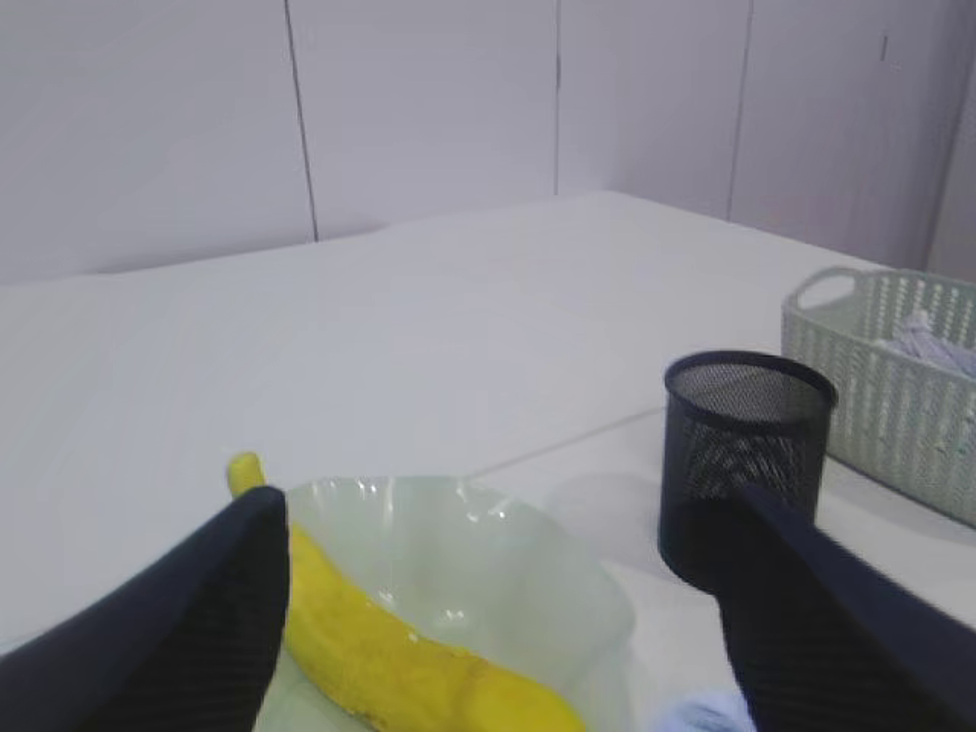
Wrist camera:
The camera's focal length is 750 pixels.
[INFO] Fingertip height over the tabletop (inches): 8.1
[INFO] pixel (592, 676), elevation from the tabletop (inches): 1.6
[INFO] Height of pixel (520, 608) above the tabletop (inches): 0.8
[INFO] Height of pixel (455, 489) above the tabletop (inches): 1.9
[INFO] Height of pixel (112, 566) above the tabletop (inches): 0.0
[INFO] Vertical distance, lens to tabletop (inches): 11.2
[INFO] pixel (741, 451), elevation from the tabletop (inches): 3.4
